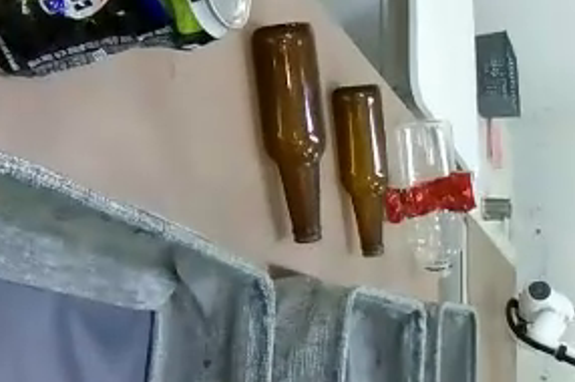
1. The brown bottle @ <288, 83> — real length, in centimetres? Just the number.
19.1
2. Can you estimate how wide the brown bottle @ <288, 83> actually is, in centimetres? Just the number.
5.2
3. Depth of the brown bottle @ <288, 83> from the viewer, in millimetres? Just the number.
608
